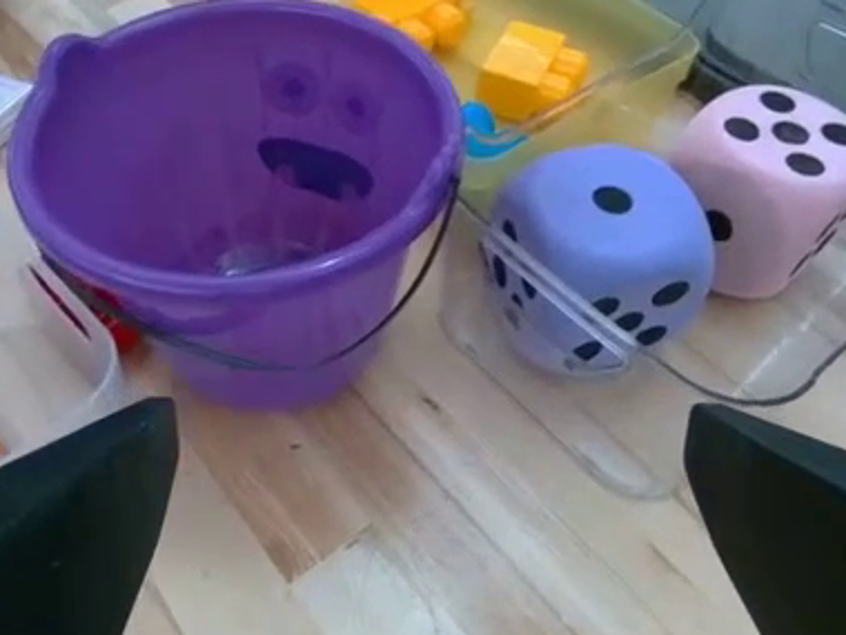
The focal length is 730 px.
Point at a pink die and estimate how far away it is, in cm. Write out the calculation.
Location: (775, 161)
Endpoints: (696, 116), (823, 244)
Apparent span = sqrt((823 - 696)^2 + (244 - 116)^2) = 180 px
True span ≈ 8.6 cm
Depth = focal length * true span / apparent span = 730 * 8.6 / 180 = 34.9 cm
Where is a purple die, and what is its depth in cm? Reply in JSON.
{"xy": [597, 210], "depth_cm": 31.1}
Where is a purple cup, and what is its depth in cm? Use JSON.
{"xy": [237, 159], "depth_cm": 36.4}
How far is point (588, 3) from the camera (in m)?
0.471
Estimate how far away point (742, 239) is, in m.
0.351
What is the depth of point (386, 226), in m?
0.233
